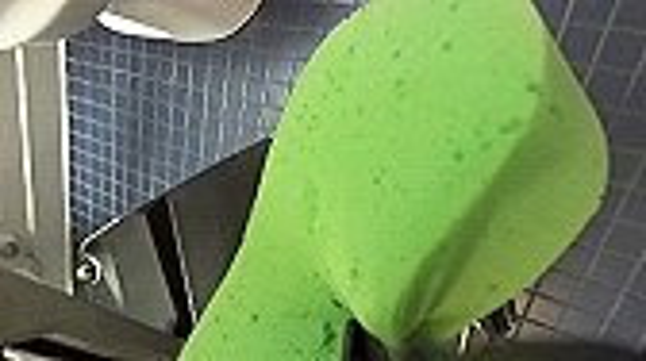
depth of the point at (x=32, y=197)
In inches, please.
39.6 in

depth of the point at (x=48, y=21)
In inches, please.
16.3 in

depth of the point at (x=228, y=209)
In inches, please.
19.9 in

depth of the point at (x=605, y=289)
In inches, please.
20.5 in

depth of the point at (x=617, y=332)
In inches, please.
20.6 in

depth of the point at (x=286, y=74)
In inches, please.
26.5 in

